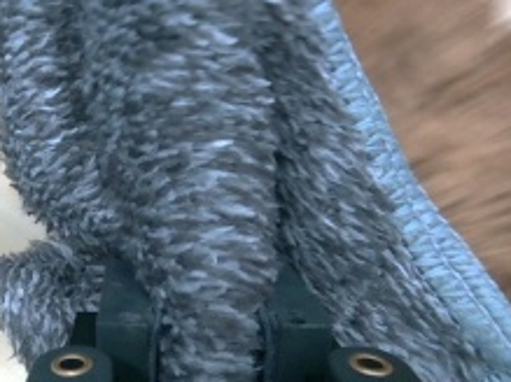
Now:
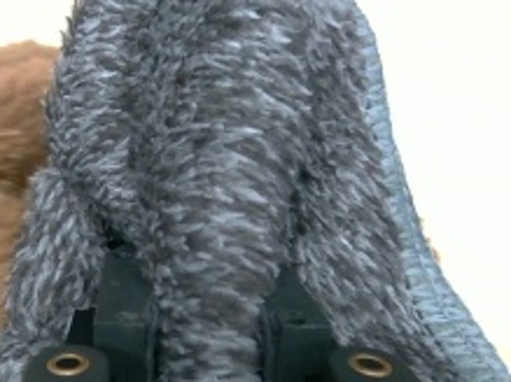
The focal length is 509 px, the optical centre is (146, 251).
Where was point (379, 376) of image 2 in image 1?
on the gripper
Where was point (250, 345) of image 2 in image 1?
moved
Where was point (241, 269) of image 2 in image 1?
moved
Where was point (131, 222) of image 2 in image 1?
moved
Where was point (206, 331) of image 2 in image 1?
moved
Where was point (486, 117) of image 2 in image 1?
out of view
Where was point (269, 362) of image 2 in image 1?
on the gripper
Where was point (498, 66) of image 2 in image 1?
out of view
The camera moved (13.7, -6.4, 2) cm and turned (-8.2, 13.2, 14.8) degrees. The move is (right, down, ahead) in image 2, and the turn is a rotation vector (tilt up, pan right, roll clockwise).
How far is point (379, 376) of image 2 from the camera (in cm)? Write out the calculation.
Same point in image 1: it moves with the camera, so can't triangulate
Estimated depth ≈ 7.1 cm
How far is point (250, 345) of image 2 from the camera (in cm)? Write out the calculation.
Same point in image 1: it moved, so can't triangulate
Estimated depth ≈ 8.3 cm
